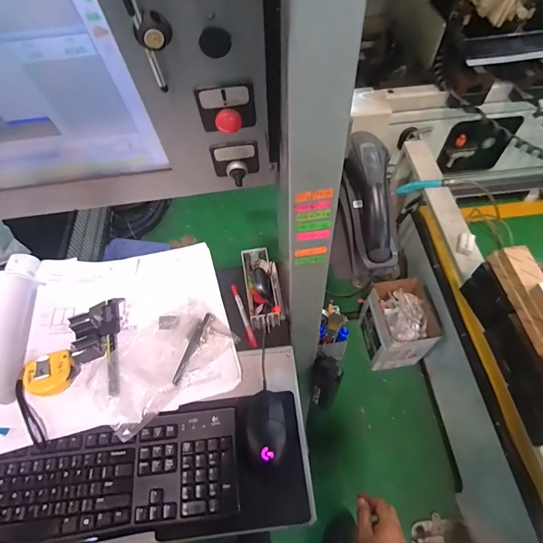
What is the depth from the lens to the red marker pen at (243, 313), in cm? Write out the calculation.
Opposite edges: (233, 284), (254, 348)
Real span across the view ≈ 12.7 cm
Span in pixels = sqrt((254 - 233)^2 + (348 - 284)^2) = 67 px
Focal length ≈ 340 px
Depth = focal length * real span / span in pixels = 340 * 12.7 / 67 = 64.4 cm
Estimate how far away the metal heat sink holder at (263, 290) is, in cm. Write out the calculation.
Opposite edges: (256, 248), (269, 332)
Real span across the view ≈ 16.0 cm
Span in pixels = sqrt((269 - 256)^2 + (332 - 248)^2) = 85 px
Depth = focal length * real span / span in pixels = 340 * 16.0 / 85 = 64.0 cm
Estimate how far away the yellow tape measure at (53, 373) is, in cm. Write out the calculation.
Opposite edges: (23, 389), (77, 367)
Real span across the view ≈ 9.4 cm
Span in pixels = sqrt((77 - 23)^2 + (389 - 367)^2) = 58 px
Depth = focal length * real span / span in pixels = 340 * 9.4 / 58 = 55.1 cm
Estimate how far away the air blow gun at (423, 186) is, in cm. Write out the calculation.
Opposite edges: (394, 192), (449, 179)
Real span across the view ≈ 20.5 cm
Span in pixels = sqrt((449 - 394)^2 + (192 - 179)^2) = 57 px
Depth = focal length * real span / span in pixels = 340 * 20.5 / 57 = 122.3 cm
